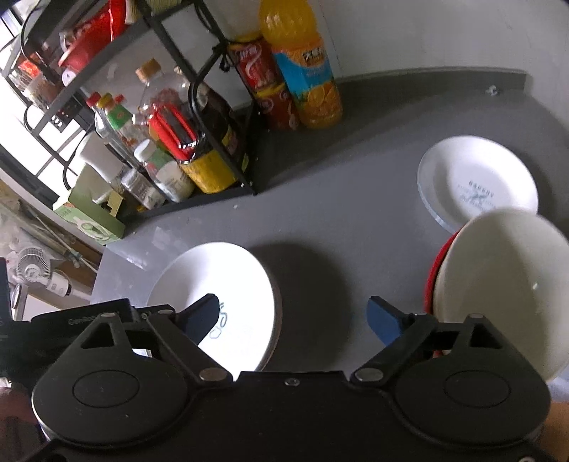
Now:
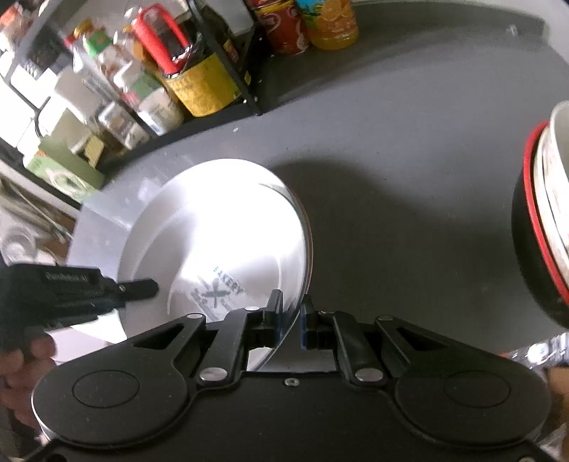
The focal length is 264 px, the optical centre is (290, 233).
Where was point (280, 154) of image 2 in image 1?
[269, 233]
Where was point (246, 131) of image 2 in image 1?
[244, 209]
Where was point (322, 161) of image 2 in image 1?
[300, 242]
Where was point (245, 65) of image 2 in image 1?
[244, 147]
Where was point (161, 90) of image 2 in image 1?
[174, 162]
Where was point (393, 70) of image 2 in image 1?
[368, 153]
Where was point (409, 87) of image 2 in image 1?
[378, 172]
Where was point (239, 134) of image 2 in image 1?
[239, 211]
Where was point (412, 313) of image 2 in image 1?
[354, 362]
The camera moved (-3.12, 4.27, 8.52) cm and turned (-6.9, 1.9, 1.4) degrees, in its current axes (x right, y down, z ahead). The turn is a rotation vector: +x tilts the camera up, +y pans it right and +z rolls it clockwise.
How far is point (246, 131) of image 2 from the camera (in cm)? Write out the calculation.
Same point in image 1: (244, 209)
Lens distortion: too large to triangulate
Depth ~ 30.5 cm
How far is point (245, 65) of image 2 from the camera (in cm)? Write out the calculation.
Same point in image 1: (244, 147)
Lens distortion: too large to triangulate
Depth ~ 28.2 cm
